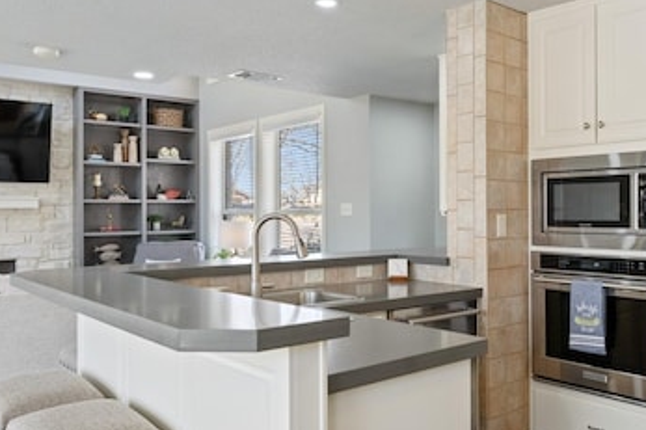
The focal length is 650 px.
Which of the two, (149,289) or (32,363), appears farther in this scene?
(32,363)

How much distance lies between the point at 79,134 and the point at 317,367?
6.53m

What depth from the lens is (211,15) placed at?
3.46 meters

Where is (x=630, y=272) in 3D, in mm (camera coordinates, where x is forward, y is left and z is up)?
(2889, -1425, -268)

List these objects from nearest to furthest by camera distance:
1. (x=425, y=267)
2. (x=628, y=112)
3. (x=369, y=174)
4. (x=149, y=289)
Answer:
(x=149, y=289) → (x=628, y=112) → (x=425, y=267) → (x=369, y=174)

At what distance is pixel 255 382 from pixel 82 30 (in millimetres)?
3006

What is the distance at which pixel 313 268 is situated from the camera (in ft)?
11.2

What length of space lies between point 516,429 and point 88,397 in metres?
2.16

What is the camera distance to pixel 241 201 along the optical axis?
758cm

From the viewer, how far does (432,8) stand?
3.29m

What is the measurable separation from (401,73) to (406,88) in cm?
60

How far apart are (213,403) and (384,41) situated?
281 centimetres

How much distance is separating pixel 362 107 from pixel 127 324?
4.58 m

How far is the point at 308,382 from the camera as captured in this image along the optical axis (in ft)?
4.33

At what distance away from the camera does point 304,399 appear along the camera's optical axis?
132 centimetres

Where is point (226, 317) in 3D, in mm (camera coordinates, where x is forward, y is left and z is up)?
(1348, 198, -214)

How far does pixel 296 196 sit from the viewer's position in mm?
6685

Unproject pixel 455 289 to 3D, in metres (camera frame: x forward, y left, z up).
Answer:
(3.17, -0.66, -0.37)

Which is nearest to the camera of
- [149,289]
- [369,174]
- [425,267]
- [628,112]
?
[149,289]

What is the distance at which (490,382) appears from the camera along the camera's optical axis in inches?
123

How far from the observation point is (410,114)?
19.8 feet

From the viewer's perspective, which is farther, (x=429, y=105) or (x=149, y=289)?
(x=429, y=105)
